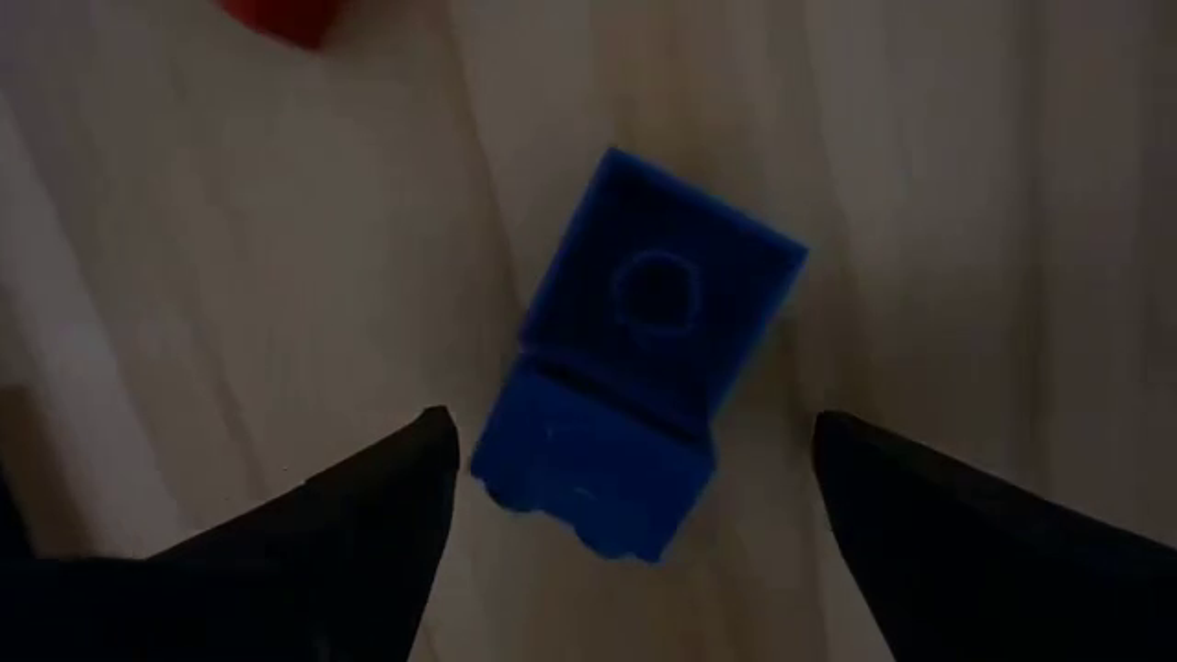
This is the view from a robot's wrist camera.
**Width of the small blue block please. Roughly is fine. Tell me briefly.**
0.03 m wide.

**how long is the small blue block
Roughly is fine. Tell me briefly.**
Somewhere around 0.05 m.

